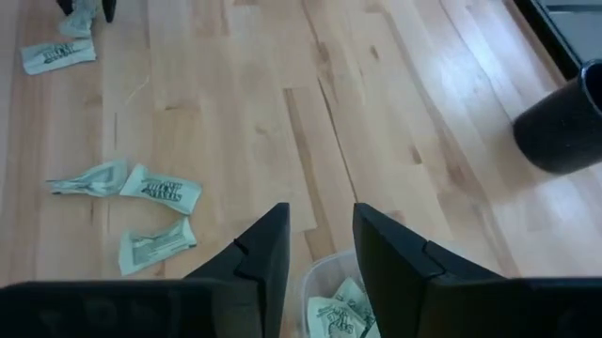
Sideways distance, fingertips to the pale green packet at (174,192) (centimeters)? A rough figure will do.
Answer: 12 cm left
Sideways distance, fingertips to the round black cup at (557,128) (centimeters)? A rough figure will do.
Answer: 26 cm right
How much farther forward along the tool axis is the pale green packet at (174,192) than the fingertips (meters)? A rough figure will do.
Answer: roughly 0.14 m
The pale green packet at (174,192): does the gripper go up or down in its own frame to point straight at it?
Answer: down
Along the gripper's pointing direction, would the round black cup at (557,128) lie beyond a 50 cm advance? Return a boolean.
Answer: false
